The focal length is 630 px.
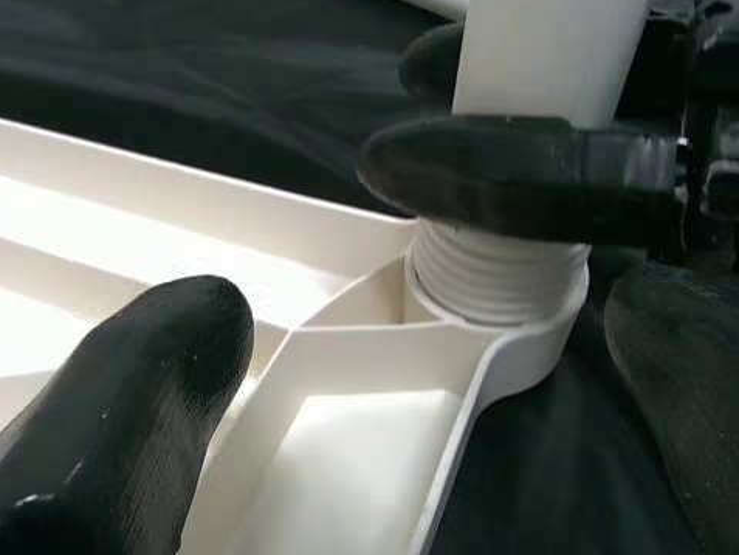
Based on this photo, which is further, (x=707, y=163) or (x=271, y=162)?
(x=271, y=162)

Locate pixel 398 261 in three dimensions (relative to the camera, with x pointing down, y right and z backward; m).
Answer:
(-0.005, 0.009, -0.201)

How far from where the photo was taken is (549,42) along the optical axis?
0.430 ft

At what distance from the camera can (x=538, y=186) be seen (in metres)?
0.132

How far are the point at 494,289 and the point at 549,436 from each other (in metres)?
0.053

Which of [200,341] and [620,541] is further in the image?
[620,541]

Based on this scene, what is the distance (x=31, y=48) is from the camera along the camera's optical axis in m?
0.360

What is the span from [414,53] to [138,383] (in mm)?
177

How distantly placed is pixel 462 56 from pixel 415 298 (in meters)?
0.075

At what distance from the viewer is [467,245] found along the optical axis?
171 mm

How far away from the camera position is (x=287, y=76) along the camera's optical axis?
336 millimetres

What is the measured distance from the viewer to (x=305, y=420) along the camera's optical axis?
0.594ft

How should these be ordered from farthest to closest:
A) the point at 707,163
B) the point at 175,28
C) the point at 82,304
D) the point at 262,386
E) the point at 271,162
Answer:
the point at 175,28, the point at 271,162, the point at 82,304, the point at 262,386, the point at 707,163

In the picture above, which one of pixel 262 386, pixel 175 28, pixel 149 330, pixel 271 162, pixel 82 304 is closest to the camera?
pixel 149 330

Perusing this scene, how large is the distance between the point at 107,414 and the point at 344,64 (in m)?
0.313

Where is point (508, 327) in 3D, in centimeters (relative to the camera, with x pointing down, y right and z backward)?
(1.5, 4.1, -18.6)

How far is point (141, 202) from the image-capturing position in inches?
9.68

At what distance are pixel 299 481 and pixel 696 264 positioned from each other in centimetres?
11.4

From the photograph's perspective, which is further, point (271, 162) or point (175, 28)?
point (175, 28)

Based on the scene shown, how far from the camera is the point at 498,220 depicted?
144 millimetres

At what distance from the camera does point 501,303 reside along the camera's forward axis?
0.594 ft

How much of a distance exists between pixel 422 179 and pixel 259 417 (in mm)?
74

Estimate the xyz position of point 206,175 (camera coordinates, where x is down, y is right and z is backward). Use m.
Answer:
(-0.037, -0.060, -0.230)
